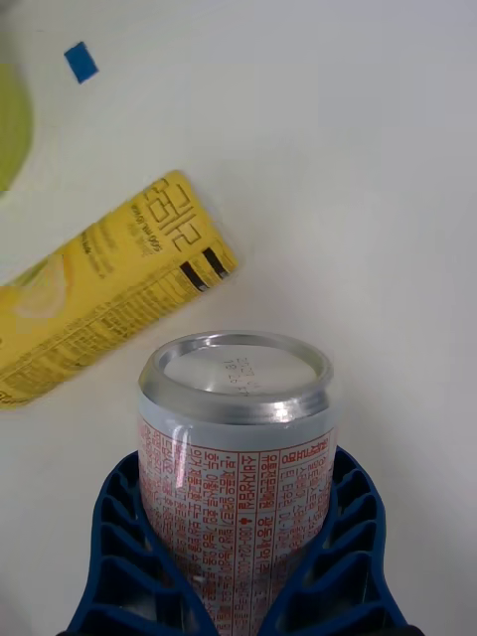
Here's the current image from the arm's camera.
1. Work out how far the spot at 43,318 is from the camera's viewpoint.
About 19.3 centimetres.
2. The spot at 424,58 — depth?
About 24.6 centimetres.
3. Check whether the spot at 266,185 lies at a greater depth than the spot at 57,318. True or false?
True.
4. Depth-wise, the spot at 401,555 or the spot at 422,38: which comes first?
The spot at 401,555.
5. Give the depth of the spot at 369,127 relative to the camera.
About 24.4 centimetres.
